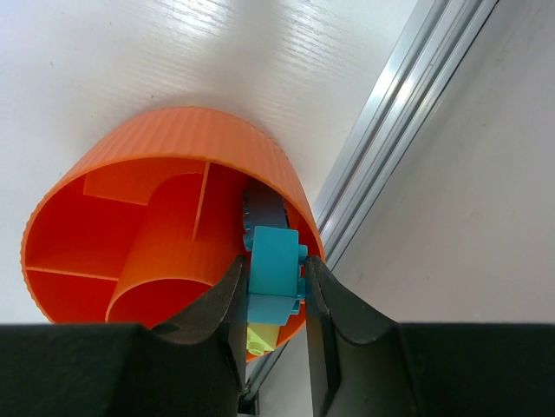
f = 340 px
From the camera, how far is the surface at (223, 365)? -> 71 mm
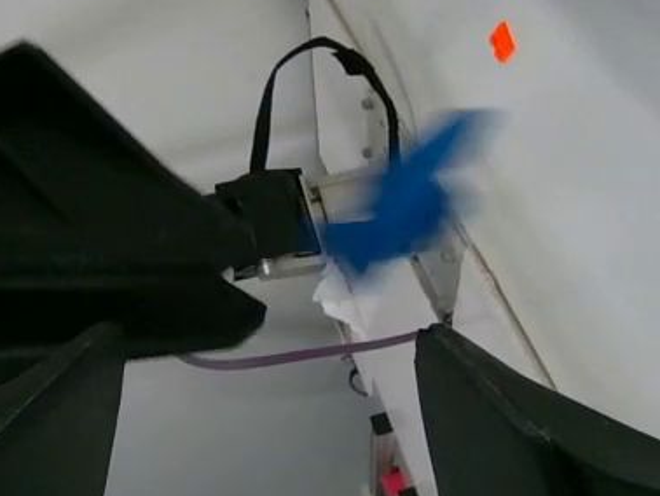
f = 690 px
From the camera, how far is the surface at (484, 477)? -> 102 mm
